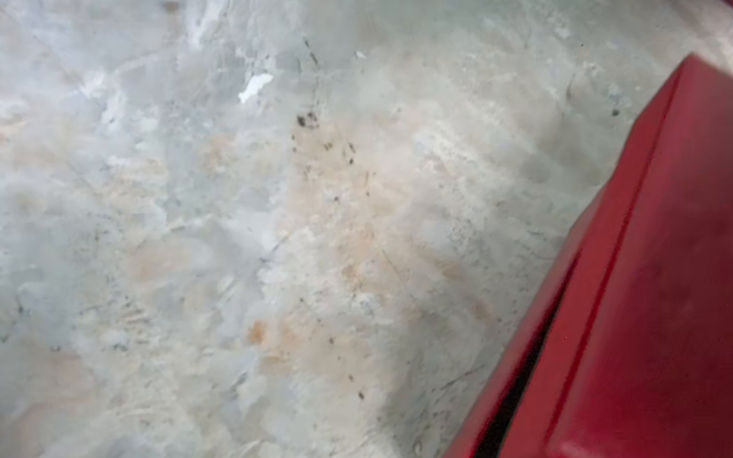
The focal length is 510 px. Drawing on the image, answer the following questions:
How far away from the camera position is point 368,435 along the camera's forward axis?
0.11 m

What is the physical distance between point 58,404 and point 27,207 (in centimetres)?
4.5

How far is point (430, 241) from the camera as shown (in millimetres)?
135

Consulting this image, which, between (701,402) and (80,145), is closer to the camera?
(701,402)

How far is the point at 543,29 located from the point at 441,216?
77 mm

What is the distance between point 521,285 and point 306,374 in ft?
0.19

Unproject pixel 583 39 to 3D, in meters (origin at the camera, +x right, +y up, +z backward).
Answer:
(0.073, 0.058, -0.171)

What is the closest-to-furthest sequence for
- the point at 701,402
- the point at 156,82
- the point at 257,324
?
the point at 701,402, the point at 257,324, the point at 156,82

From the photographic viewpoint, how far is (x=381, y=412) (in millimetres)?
114

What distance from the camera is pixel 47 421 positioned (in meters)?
0.11

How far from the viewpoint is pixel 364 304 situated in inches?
4.96

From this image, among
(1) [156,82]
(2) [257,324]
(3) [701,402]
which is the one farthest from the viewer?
(1) [156,82]

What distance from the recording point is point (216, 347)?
0.12 m

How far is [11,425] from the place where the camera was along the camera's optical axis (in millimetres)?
110

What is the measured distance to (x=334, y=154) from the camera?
5.69 inches

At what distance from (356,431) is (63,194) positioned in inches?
3.40

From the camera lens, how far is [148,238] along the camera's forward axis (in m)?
0.13

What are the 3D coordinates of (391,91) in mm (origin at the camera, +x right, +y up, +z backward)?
(8, 36, -155)

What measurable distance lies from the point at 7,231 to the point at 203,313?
4.6 cm

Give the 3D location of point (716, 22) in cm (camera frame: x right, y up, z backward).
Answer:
(12.9, 7.1, -18.2)

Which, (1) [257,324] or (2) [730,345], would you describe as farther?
(1) [257,324]

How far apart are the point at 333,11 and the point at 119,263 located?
9.2cm

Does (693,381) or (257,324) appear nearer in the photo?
(693,381)
